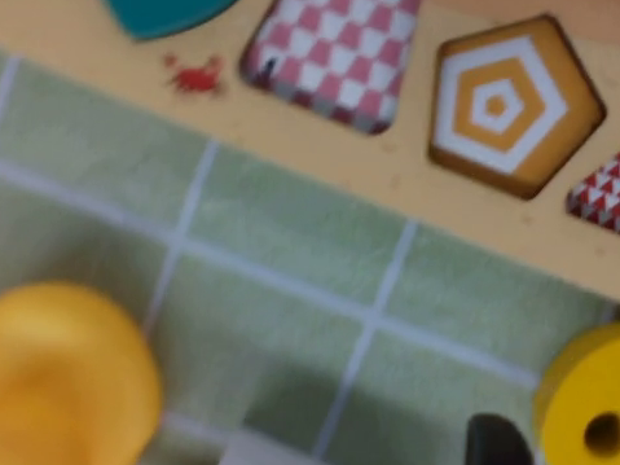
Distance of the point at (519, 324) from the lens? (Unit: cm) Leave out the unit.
17.2
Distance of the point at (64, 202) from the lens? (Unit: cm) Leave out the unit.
17.5
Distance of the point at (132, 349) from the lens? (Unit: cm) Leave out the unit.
16.7
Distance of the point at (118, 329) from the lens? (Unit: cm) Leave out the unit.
16.7
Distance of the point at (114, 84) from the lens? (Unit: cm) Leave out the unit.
16.7
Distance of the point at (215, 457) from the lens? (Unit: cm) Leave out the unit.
18.0
